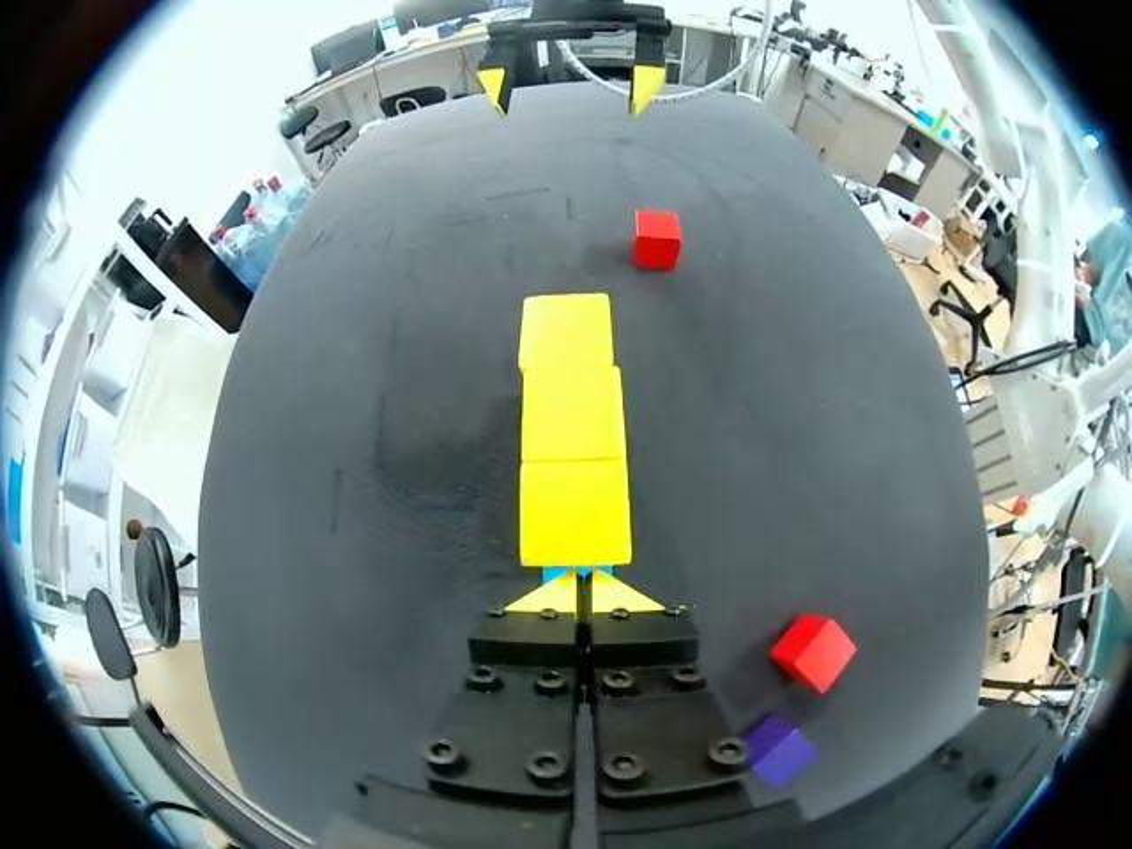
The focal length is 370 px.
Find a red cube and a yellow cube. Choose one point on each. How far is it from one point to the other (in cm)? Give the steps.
Red cube: at (816, 650), depth ≈ 13.1 cm
Yellow cube: at (572, 503), depth ≈ 10.1 cm
Gap across the image ≈ 14.4 cm
Depth gap = 13.1 - 10.1 = 3.0 cm
Straight-line distance = √(gap across the image² + depth gap²) = √(14.4² + 3.0²) = 14.7 cm
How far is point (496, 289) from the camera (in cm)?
24.0
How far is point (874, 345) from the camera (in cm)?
22.1
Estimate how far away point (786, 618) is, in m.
0.164
